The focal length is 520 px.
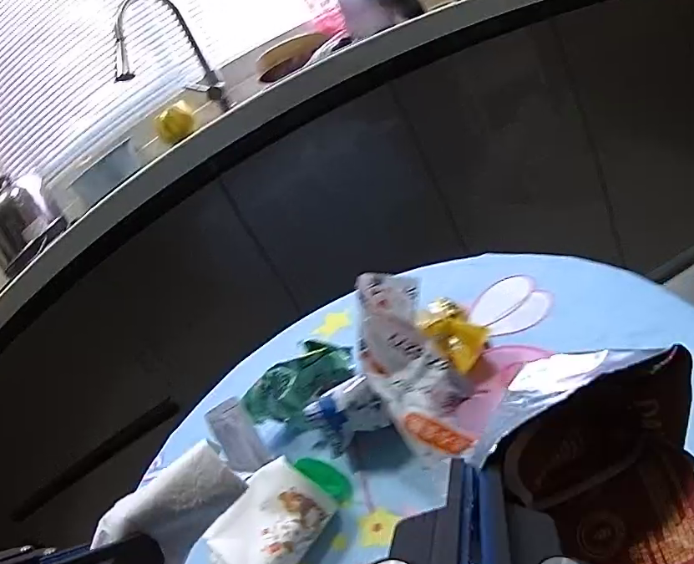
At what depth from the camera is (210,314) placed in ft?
3.142

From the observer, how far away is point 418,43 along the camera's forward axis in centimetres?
82.0

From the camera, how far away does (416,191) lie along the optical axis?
928mm

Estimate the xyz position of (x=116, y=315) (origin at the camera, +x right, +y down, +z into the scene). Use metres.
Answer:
(-0.452, 0.051, 0.927)

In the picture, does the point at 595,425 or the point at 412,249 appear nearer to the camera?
the point at 595,425

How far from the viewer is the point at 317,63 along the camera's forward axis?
0.813 meters

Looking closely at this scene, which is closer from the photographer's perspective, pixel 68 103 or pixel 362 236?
pixel 362 236

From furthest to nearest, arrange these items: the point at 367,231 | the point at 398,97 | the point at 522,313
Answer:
1. the point at 367,231
2. the point at 398,97
3. the point at 522,313

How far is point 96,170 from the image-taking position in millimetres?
1261

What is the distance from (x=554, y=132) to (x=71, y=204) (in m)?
1.246

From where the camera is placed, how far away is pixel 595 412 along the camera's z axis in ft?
0.388

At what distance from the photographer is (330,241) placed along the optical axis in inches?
36.99

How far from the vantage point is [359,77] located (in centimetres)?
83.5

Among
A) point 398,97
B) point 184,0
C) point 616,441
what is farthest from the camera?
point 184,0

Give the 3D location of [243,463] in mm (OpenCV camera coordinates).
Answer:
(-83, 132, 366)

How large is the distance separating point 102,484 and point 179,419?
294 mm

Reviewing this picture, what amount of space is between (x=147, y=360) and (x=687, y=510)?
100.1cm

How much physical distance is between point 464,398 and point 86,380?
2.930 feet

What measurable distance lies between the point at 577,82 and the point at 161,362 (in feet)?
3.206

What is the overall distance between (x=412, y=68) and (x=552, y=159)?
1.095 feet

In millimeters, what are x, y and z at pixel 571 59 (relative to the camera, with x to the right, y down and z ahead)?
(404, -444, 861)

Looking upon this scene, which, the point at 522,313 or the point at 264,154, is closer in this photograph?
the point at 522,313

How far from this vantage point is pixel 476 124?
2.922ft
